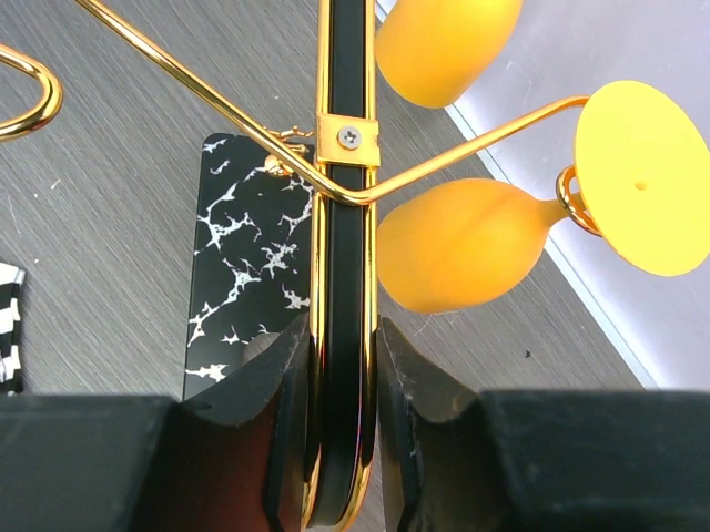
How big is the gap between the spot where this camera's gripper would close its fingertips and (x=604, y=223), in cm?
10.0

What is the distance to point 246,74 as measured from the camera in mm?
424

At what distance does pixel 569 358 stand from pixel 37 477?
52.4cm

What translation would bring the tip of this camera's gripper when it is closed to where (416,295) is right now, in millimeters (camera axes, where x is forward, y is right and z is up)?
(117, 43, 3)

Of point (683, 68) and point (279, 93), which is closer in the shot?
point (683, 68)

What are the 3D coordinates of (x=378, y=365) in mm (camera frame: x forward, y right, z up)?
(121, 8, -26)

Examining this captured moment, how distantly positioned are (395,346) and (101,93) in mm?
402

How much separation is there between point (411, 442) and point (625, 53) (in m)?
0.390

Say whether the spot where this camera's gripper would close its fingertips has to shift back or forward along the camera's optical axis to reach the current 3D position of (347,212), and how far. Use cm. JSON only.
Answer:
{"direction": "back", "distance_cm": 2.2}

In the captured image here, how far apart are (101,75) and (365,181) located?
0.373 m

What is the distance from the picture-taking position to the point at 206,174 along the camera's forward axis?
14.97 inches

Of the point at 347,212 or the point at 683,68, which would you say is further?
the point at 683,68

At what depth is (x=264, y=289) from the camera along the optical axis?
1.244ft

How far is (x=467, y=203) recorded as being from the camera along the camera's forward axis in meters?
0.236

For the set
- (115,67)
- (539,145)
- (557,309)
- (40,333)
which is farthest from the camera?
(557,309)

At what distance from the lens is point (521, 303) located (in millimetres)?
470

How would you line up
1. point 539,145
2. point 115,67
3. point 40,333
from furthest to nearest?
point 539,145, point 115,67, point 40,333

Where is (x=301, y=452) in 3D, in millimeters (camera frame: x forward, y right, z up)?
(111, -12, -46)

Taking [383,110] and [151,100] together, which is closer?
[151,100]

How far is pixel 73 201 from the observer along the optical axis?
1.200ft

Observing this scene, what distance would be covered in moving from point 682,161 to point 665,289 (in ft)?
1.063

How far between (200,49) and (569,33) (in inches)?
13.03

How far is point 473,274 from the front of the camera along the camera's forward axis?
0.769 ft

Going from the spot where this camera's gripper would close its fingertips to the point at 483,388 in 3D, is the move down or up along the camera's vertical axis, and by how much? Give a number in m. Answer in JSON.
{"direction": "down", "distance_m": 0.102}

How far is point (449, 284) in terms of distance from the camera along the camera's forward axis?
24.3 cm

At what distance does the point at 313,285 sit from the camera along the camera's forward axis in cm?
12.6

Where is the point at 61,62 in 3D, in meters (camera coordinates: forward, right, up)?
(0.379, -0.253, 0.184)
